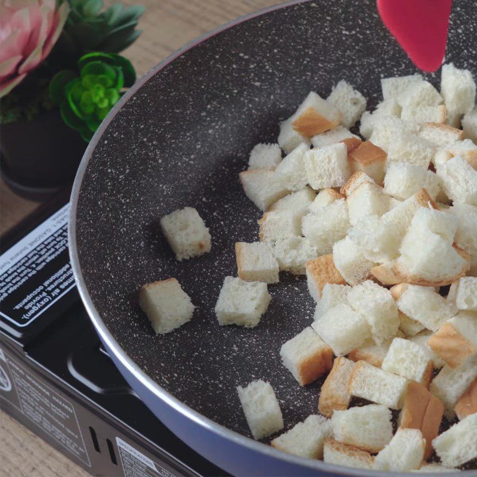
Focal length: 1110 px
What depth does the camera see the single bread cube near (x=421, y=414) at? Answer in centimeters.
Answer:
45.5
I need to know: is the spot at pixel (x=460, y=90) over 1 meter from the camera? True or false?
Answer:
false
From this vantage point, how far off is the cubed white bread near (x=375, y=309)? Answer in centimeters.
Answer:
48.4
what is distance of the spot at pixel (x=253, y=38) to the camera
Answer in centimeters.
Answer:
58.5
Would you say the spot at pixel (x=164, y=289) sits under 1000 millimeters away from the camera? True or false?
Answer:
true
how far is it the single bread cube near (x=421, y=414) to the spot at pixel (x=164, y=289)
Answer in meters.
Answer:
0.130
